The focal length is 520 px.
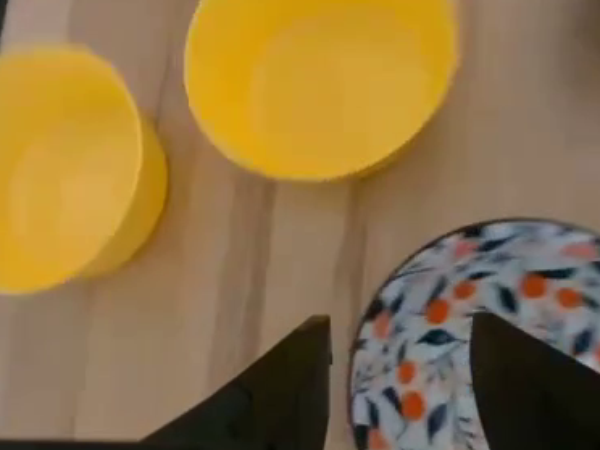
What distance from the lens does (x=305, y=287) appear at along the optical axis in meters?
0.247

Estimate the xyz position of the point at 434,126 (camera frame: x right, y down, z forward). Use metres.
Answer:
(0.065, -0.047, 0.246)

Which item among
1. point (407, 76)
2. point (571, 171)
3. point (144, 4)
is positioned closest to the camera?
point (571, 171)

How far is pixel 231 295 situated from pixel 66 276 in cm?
7.2

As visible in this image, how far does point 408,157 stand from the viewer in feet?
0.809

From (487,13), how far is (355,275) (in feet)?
0.467

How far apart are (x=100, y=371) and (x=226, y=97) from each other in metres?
0.149

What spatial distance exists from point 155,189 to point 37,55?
82 mm

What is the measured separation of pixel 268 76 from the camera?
269 millimetres

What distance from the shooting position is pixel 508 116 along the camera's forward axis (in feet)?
0.779

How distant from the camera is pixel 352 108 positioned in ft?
0.836

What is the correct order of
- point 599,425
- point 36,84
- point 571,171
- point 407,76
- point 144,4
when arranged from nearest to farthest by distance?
point 599,425
point 571,171
point 407,76
point 36,84
point 144,4

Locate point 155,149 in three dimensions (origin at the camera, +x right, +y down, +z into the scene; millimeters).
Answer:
(-68, -36, 258)

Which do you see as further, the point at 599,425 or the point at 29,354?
the point at 29,354

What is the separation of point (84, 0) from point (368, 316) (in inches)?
9.74

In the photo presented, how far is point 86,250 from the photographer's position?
0.278 meters

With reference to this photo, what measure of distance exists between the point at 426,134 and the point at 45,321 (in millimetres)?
216

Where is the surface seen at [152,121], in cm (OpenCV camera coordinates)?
(-7.8, -5.5, 28.9)

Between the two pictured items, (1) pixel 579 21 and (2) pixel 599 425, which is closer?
(2) pixel 599 425

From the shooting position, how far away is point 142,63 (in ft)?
0.979

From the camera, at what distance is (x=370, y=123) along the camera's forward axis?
249 millimetres

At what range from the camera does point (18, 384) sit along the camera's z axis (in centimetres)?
27.8

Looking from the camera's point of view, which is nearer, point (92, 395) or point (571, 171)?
point (571, 171)
